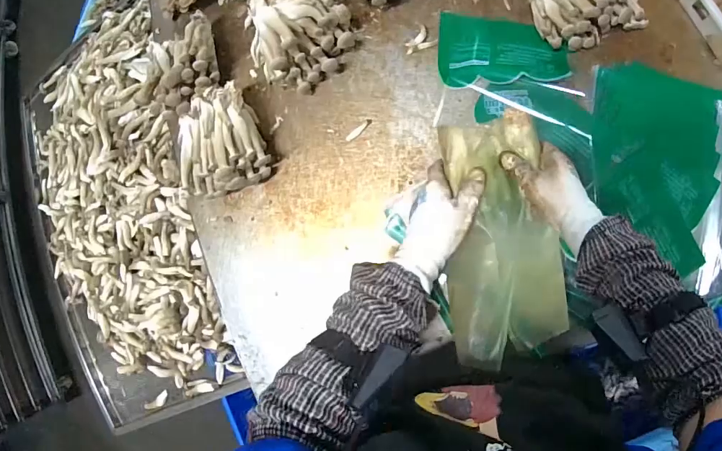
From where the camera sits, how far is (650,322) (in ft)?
1.123

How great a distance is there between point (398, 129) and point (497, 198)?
186 millimetres

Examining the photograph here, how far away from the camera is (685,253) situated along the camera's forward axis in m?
0.522

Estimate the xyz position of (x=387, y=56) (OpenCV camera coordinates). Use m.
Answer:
(0.032, -0.252, 0.620)

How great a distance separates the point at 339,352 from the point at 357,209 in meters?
0.256

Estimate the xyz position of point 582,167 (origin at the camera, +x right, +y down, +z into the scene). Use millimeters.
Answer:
(307, -91, 565)

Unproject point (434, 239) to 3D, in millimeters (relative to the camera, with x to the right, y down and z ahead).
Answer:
(78, 15, 469)

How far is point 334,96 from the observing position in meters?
0.634

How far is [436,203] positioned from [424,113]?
7.18 inches

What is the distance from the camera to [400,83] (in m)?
0.617

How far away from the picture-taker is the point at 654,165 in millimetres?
533

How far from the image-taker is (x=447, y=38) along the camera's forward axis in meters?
0.594

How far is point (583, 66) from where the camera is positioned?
1.827 feet

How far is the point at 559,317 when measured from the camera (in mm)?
522

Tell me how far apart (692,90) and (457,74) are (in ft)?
1.230

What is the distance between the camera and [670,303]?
0.338 meters
